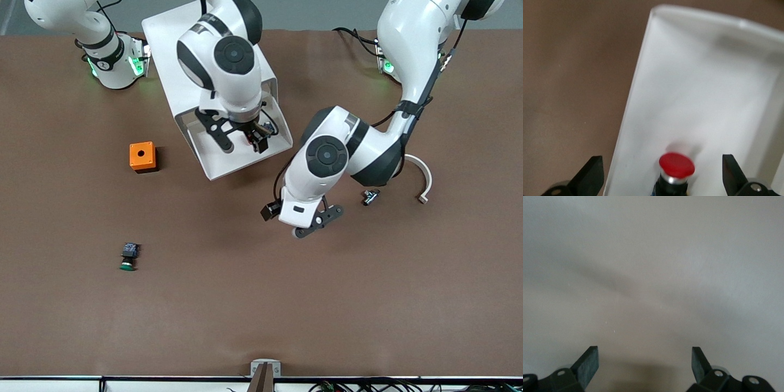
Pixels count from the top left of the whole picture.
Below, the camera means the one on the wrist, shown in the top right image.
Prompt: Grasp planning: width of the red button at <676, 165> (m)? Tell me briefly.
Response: Approximately 0.039 m.

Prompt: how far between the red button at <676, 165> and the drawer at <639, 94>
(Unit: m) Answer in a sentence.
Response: The distance is about 0.087 m.

